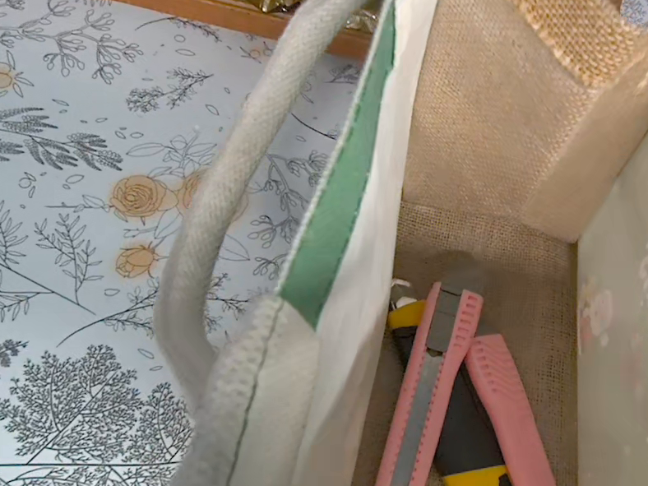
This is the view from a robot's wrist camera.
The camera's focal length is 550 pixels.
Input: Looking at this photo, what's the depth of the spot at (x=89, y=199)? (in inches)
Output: 14.8
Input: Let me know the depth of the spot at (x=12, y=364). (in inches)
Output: 13.4
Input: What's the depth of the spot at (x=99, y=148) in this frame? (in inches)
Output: 15.4
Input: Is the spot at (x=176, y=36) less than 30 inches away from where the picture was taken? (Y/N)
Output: Y
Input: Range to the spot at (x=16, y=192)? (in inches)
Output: 14.8
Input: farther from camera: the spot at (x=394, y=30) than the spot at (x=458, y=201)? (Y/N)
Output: N
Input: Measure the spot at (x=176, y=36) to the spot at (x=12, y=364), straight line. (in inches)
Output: 8.6
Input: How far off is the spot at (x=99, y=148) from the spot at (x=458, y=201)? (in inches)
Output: 8.7
